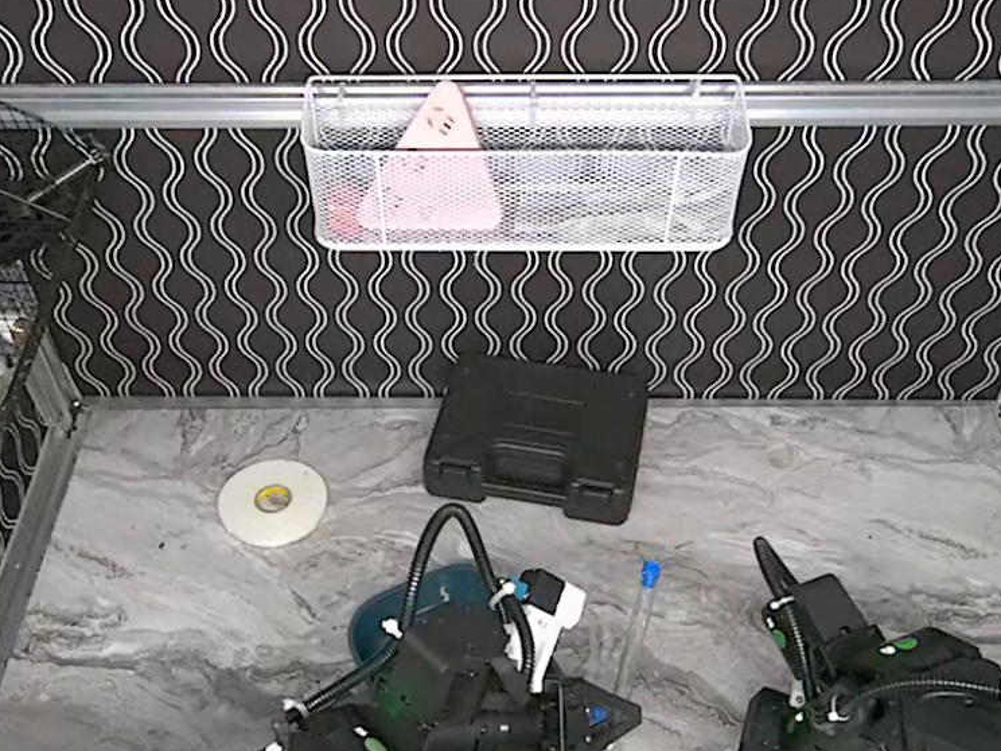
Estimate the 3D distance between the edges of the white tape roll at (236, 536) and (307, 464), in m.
0.115
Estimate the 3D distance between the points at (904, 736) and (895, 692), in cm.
3.2
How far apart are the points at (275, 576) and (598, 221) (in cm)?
49.4
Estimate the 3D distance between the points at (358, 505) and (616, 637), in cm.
33.0
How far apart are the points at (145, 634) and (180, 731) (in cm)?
12.2
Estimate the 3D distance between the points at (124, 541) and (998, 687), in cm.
87.6
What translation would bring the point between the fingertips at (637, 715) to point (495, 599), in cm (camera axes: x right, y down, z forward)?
-11.3, -9.7, -5.1
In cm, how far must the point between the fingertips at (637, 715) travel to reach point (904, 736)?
22.0
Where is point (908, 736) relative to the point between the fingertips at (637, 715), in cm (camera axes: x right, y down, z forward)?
14.6, -2.1, -16.9
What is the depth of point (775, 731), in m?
0.814
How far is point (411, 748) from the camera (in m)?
0.670
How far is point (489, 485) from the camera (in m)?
1.111
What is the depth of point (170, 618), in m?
1.051
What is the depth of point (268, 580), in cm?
107.1
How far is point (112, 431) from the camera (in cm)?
121.5
